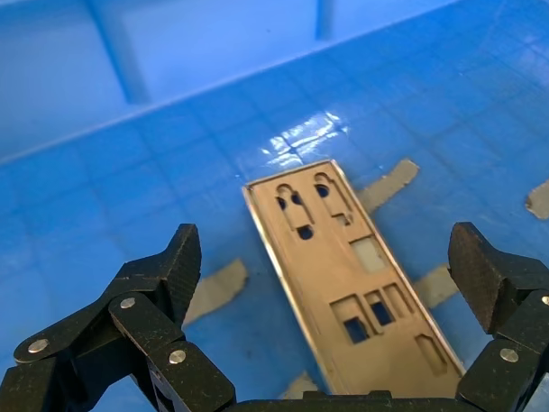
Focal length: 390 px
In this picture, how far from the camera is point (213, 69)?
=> ~22.9 centimeters
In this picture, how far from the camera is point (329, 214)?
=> ~18.7 centimeters
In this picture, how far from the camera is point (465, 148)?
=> ~21.1 centimeters
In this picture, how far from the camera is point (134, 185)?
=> ~20.0 centimeters
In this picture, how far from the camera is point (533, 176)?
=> ~19.9 centimeters
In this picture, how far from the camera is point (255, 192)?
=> ~19.5 centimeters
